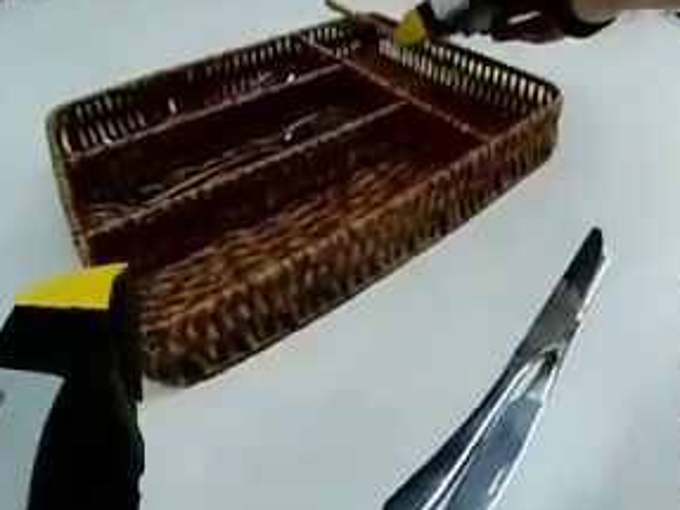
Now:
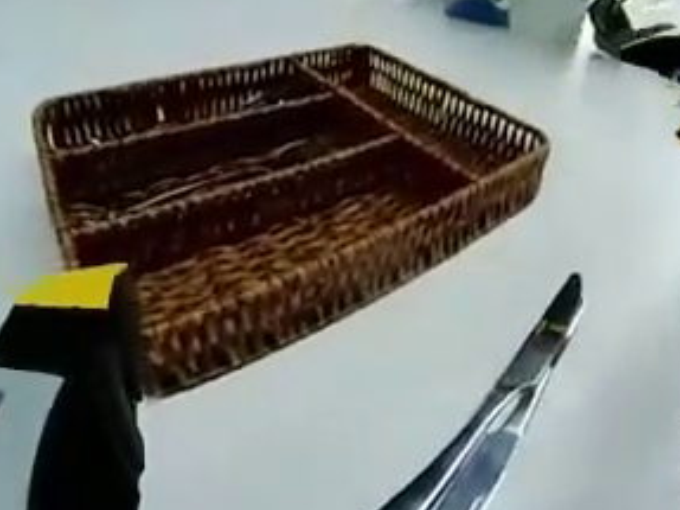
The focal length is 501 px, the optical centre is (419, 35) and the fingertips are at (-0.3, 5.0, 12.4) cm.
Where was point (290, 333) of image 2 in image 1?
[308, 312]
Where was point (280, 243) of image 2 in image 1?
[296, 221]
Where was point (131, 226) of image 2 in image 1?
[145, 221]
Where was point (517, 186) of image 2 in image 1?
[532, 142]
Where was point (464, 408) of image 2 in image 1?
[487, 377]
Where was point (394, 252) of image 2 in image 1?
[408, 221]
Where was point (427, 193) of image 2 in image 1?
[441, 157]
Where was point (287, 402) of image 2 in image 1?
[307, 383]
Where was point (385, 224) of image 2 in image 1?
[397, 193]
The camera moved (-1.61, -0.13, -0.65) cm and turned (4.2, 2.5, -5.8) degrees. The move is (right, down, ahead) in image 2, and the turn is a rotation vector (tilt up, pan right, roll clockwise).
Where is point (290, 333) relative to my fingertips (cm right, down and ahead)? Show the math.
Same point in image 1: (308, 312)
Lens distortion: significant, but it mostly cancels in the depth
Corrected for the turn = (308, 312) rotated by (-4.2, -2.5, 5.8) degrees = (248, 351)
Shift in x = 248 - 290 = -42 px
Pixels from centre = 248 - 419 = -171 px
Depth = (focal length * move right - pixels from centre * move ahead) / shift = (501 * (-1.61) - (-171) * (-0.65)) / (-42) = (-806.61 - 111.15) / (-42) = -917.76 / (-42) = 21.9 cm
Right of the camera ≈ -6.7 cm
Down from the camera ≈ 15.3 cm
Offset = (right, down, depth) - fingertips = (-6.7, 15.3, 21.9) - (-0.3, 5.0, 12.4) = (-6.4, 10.3, 9.5) cm
Between the fingers? no
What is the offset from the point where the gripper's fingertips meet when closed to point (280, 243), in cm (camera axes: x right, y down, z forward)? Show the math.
Same point in image 1: (296, 221)
Lens distortion: significant, but it mostly cancels in the depth
Corrected for the turn = (296, 221) rotated by (-4.2, -2.5, 5.8) degrees = (248, 251)
Shift in x = 248 - 280 = -32 px
Pixels from centre = 248 - 419 = -171 px
Depth = (focal length * move right - pixels from centre * move ahead) / shift = (501 * (-1.61) - (-171) * (-0.65)) / (-32) = (-806.61 - 111.15) / (-32) = -917.76 / (-32) = 28.7 cm
Right of the camera ≈ -8.7 cm
Down from the camera ≈ 13.0 cm
Offset = (right, down, depth) - fingertips = (-8.7, 13.0, 28.7) - (-0.3, 5.0, 12.4) = (-8.4, 8.0, 16.3) cm
Between the fingers? no
